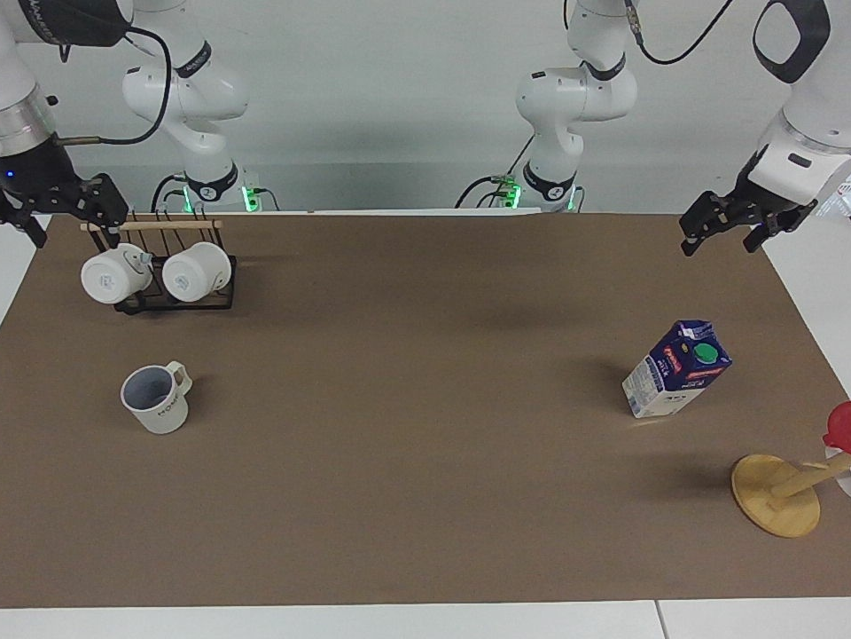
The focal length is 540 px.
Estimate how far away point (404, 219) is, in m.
1.242
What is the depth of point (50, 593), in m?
0.780
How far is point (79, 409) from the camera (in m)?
0.948
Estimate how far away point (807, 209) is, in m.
0.675
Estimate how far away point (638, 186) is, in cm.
204.2
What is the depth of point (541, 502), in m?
0.869
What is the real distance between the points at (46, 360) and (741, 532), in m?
1.217
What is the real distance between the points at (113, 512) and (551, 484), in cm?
69.7
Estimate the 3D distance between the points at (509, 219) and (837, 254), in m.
0.728
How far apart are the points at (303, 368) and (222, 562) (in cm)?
34.7
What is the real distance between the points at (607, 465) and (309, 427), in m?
0.504
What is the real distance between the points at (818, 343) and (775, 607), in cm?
54.5
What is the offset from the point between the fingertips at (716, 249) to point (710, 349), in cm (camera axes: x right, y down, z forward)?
2.7, 14.1, 5.9
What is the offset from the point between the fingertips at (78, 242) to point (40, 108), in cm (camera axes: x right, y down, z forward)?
5.4, -10.7, -16.2
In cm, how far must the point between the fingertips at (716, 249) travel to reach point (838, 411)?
24.7
